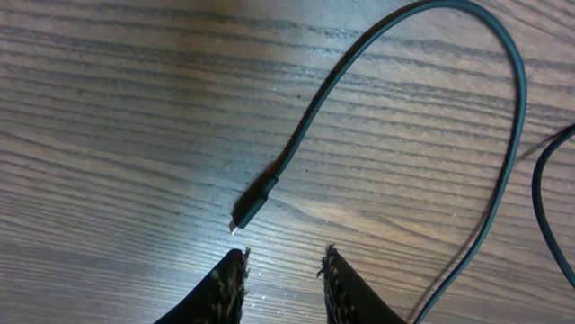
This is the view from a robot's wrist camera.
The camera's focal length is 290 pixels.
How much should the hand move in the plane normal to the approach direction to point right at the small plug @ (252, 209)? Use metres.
0.020 left and 0.026 down
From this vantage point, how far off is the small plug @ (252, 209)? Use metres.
0.169
